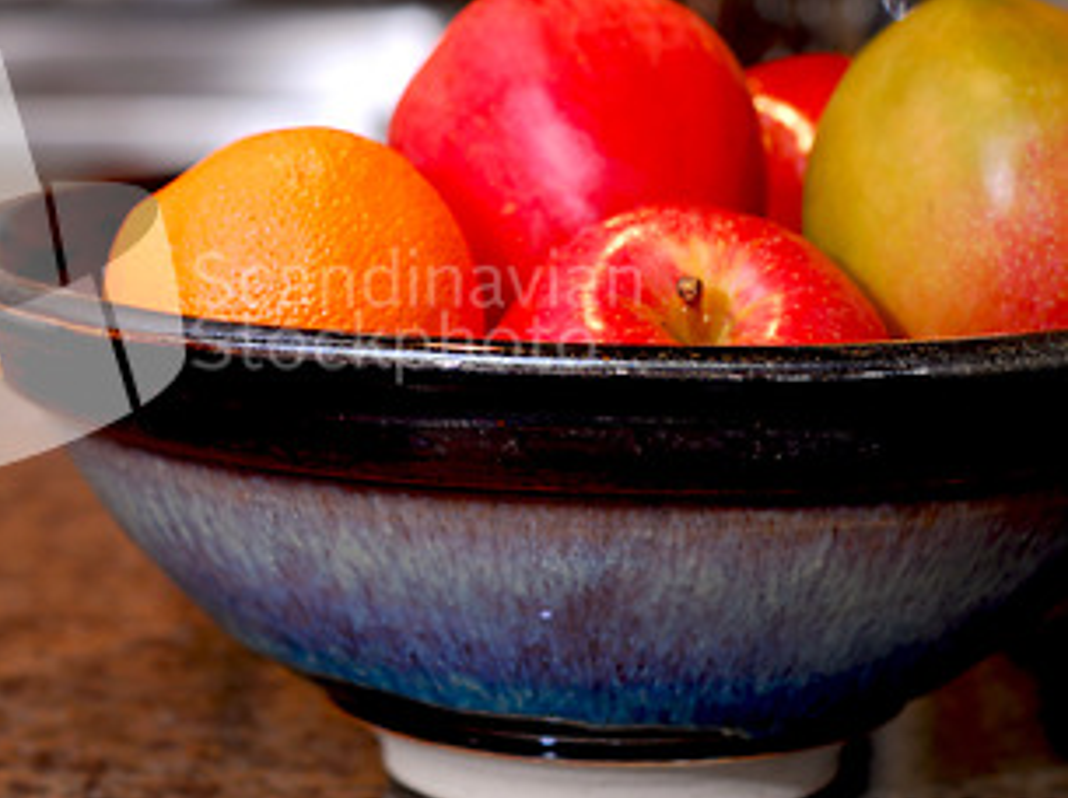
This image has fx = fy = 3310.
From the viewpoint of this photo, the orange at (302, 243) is 69.1 centimeters away.
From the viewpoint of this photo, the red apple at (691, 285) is 65.3 centimeters away.
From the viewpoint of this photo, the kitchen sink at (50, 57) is 215.8 centimeters away.
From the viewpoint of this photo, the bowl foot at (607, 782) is 68.5 centimeters away.
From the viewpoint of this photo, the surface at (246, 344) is 63.2 centimeters away.
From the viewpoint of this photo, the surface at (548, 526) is 63.5 centimeters away.
